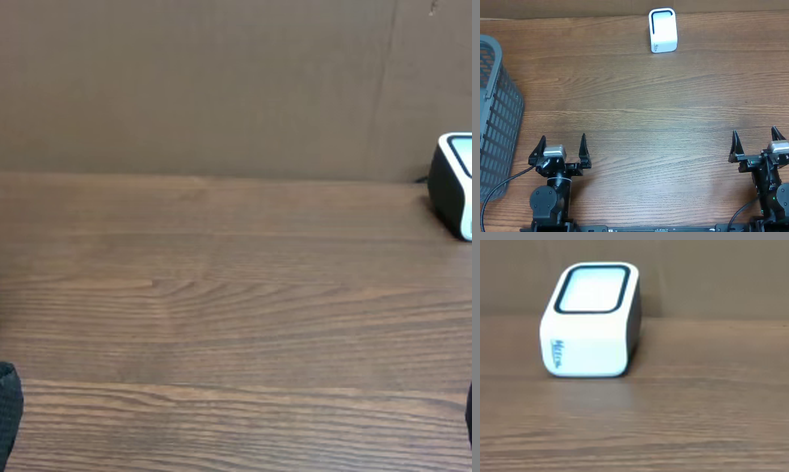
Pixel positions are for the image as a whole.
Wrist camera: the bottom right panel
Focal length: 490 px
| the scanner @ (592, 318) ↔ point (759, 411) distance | 196 mm |
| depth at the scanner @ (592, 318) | 514 mm |
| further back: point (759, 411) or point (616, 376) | point (616, 376) |
